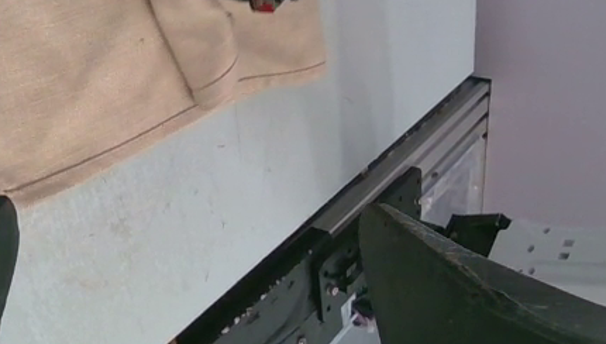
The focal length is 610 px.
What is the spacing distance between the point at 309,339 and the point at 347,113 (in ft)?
0.69

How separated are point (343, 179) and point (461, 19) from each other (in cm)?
26.9

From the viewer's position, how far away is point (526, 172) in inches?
34.00

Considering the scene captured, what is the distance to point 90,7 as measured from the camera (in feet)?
0.96

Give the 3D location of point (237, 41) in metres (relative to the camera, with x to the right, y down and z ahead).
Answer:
(-0.044, -0.086, 0.394)

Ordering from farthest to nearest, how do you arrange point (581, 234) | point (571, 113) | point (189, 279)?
point (571, 113), point (581, 234), point (189, 279)

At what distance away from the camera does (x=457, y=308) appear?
10.1 centimetres

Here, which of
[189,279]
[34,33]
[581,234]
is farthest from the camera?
[581,234]

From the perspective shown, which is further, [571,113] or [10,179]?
[571,113]

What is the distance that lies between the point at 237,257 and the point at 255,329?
7.5cm

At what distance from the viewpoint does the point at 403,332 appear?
0.12 m

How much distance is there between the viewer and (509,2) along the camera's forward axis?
2.522 ft

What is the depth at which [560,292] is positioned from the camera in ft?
0.32

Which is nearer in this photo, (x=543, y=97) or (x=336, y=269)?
(x=336, y=269)

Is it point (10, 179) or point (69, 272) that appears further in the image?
point (69, 272)

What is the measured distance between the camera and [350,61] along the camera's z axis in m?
0.53

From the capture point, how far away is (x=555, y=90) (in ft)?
2.60

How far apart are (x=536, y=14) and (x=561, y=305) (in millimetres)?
735

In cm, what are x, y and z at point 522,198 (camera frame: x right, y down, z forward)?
(28.8, 3.4, 88.3)

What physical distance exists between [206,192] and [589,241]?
0.26 m

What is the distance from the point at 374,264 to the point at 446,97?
25.04 inches

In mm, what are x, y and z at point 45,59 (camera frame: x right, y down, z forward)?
(-126, -55, 278)

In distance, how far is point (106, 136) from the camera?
0.32m
